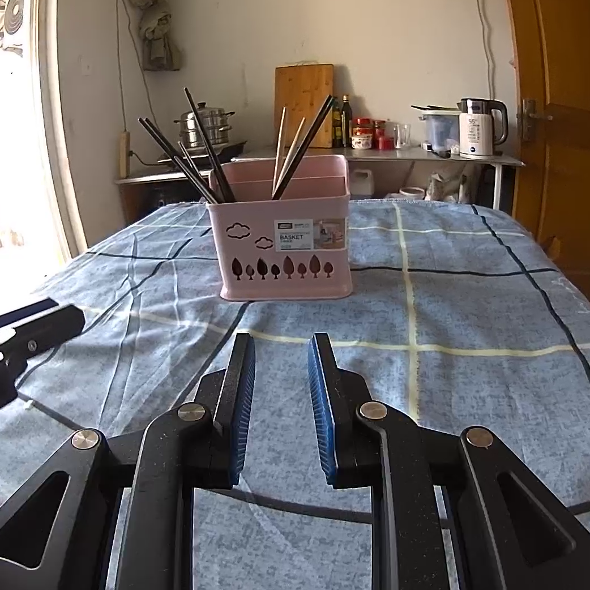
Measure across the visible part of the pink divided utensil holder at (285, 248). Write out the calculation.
True size ≈ 13.8 cm
Edges: (213, 230), (346, 226)
Size in pixels = sqrt((346 - 213)^2 + (230 - 226)^2) = 133 px
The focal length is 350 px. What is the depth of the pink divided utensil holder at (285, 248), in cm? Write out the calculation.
Depth = focal length * true size / size in pixels = 350 * 13.8 / 133 = 36.3 cm
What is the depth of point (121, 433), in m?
0.21
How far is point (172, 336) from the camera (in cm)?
32.0
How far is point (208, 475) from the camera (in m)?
0.07
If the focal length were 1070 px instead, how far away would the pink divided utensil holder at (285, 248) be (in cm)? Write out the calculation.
Depth = focal length * true size / size in pixels = 1070 * 13.8 / 133 = 111.0 cm
